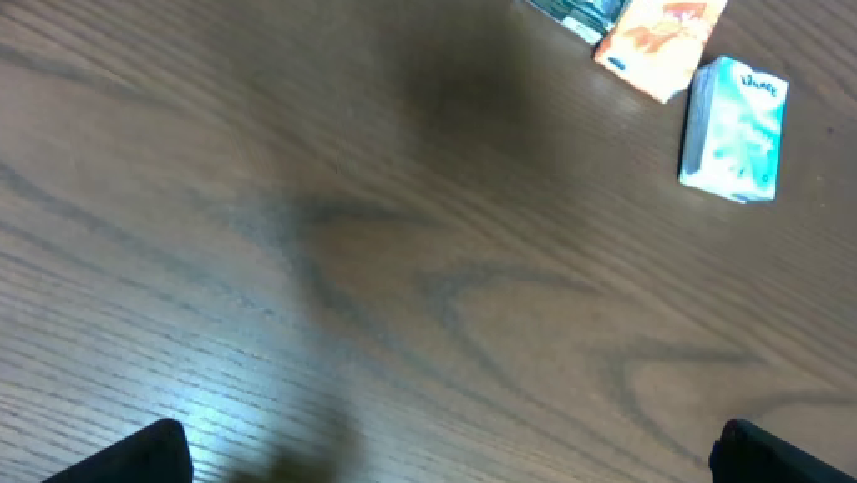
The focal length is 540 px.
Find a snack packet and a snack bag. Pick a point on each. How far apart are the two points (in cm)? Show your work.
Snack packet: pixel (730, 161), depth ≈ 30.7 cm
Snack bag: pixel (652, 45), depth ≈ 30.0 cm
Gap across the image ≈ 7.9 cm
Depth gap = 30.7 - 30.0 = 0.7 cm
Distance = √(gap across the image² + depth gap²) = √(7.9² + 0.7²) = 7.9 cm
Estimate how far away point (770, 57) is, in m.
0.353
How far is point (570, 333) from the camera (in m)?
0.304
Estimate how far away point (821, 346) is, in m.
0.349
